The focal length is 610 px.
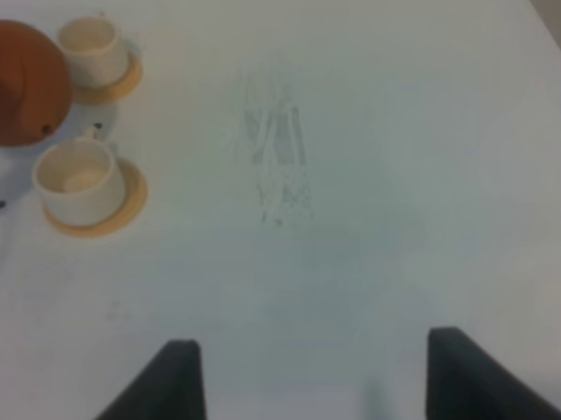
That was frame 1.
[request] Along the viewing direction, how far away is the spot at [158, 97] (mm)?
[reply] ~528 millimeters.
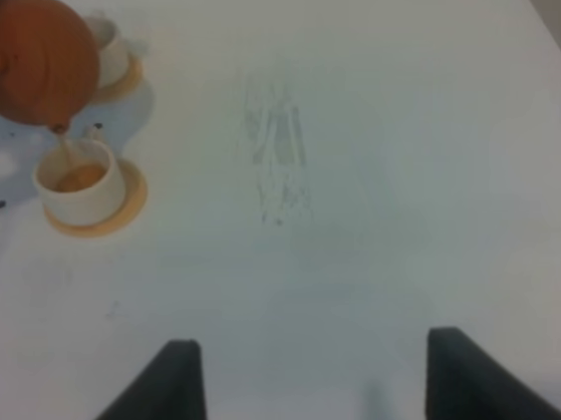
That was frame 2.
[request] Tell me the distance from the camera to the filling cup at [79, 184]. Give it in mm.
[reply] ~444 millimeters.
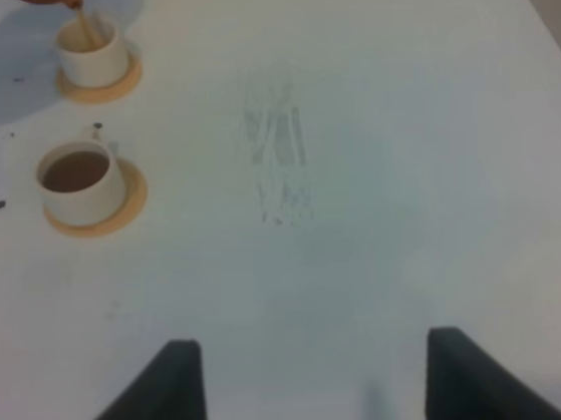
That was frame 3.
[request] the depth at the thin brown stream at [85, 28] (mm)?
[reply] ~523 millimeters.
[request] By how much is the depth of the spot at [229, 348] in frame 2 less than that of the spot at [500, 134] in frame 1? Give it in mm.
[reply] 105 millimeters.
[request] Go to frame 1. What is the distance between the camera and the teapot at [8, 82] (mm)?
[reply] ~355 millimeters.
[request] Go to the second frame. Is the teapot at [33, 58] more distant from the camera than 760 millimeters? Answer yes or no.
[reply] No.
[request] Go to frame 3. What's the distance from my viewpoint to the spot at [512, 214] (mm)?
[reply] ~441 millimeters.
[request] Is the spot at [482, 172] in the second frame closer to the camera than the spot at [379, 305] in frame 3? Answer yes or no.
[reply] No.
